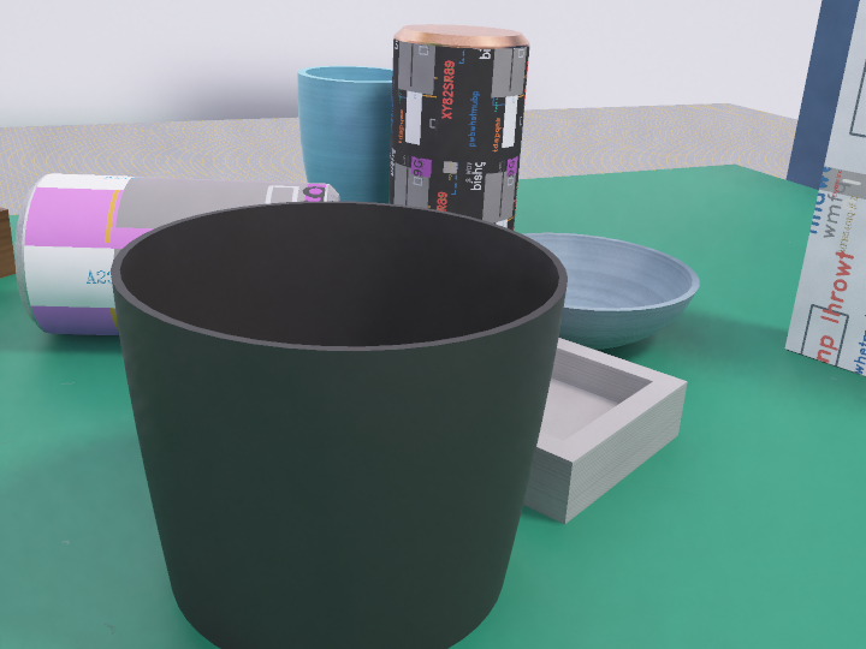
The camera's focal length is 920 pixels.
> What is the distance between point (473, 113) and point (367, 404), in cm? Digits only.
27.4
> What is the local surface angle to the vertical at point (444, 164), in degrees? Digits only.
0
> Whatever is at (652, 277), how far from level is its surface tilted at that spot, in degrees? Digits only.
59
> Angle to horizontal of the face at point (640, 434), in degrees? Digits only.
90
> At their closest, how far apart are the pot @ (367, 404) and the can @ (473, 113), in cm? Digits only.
16.6
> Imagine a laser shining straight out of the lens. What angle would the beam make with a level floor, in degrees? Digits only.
23
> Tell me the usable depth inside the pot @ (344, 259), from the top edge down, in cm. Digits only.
8.4
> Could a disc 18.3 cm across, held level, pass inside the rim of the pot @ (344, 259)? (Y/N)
N
